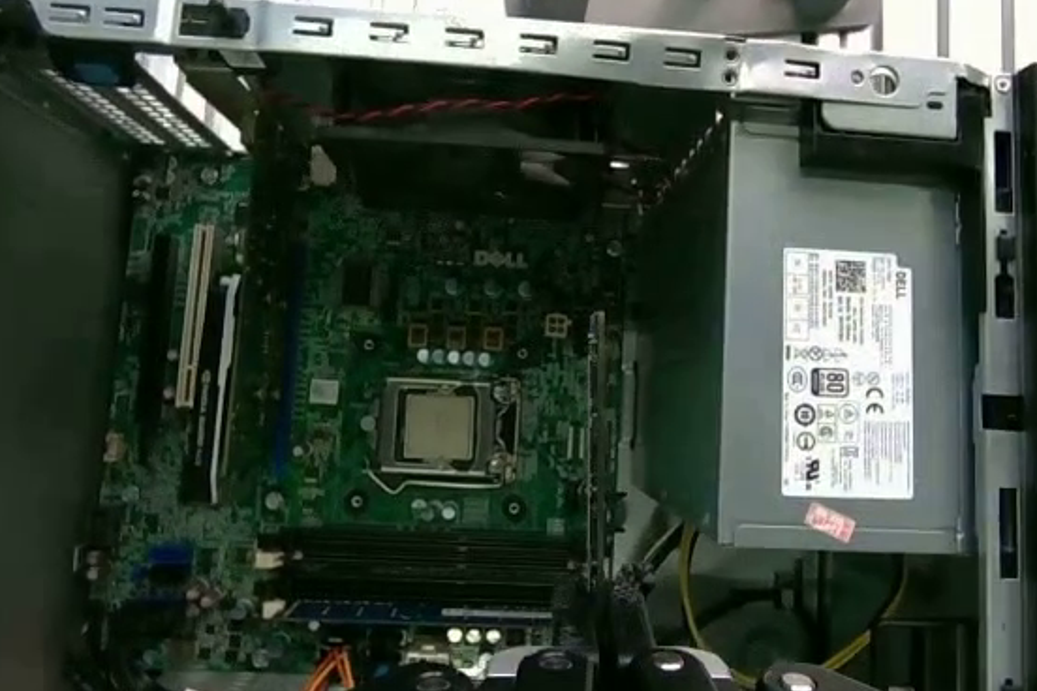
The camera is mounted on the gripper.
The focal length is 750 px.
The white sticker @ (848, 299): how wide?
About 4.1cm.
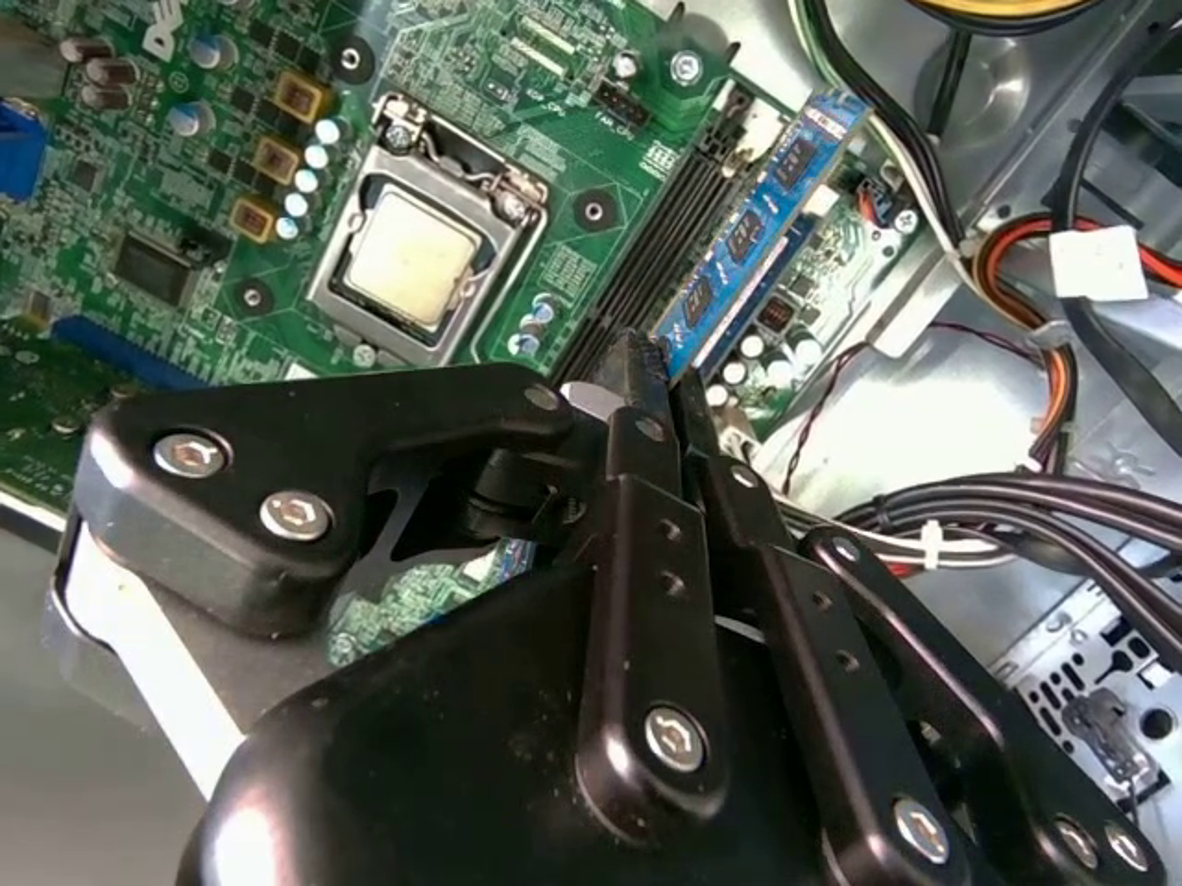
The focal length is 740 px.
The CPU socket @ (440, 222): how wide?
About 5.0cm.
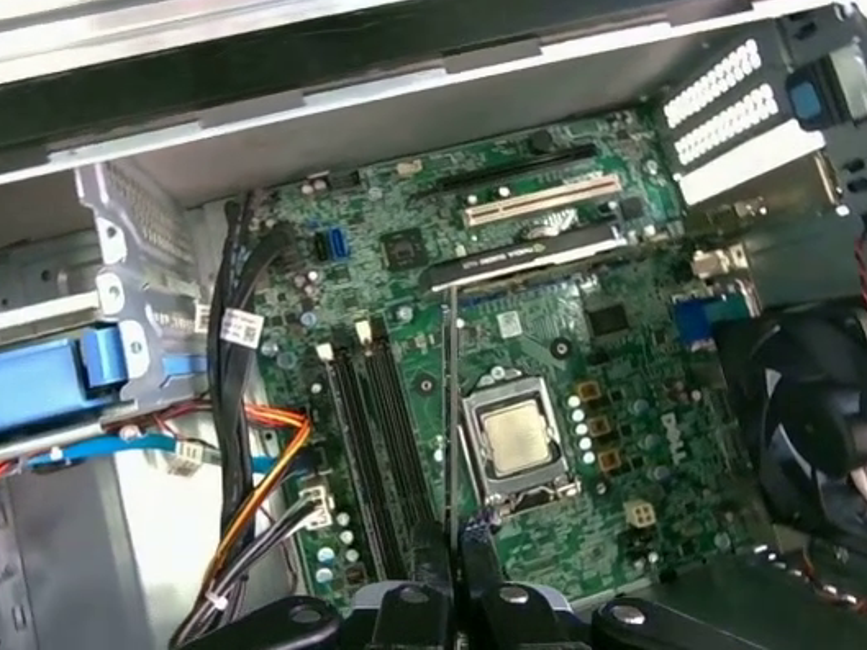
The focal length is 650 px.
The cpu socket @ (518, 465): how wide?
About 4.7cm.
